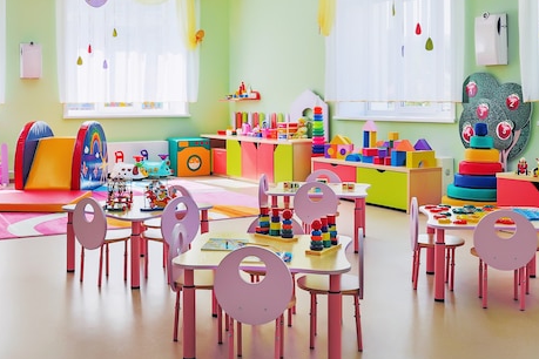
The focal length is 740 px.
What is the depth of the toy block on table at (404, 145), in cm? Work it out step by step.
Edge pixels: (393, 146), (414, 149)
Physical span ≈ 24.0 cm
Span in pixels = √((414 − 393)² + (149 − 146)²) = 21 px
Distance = focal length × physical span / span in pixels = 740 × 24.0 / 21 = 845.7 cm
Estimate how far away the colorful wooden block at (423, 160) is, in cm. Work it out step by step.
Edge pixels: (406, 159), (436, 159)
Physical span ≈ 33.2 cm
Span in pixels = 436 − 406 = 30 px
Distance = focal length × physical span / span in pixels = 740 × 33.2 / 30 = 818.9 cm
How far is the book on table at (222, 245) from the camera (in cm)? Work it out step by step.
Edge pixels: (203, 244), (247, 244)
Physical span ≈ 24.7 cm
Span in pixels = 247 − 203 = 44 px
Distance = focal length × physical span / span in pixels = 740 × 24.7 / 44 = 415.4 cm
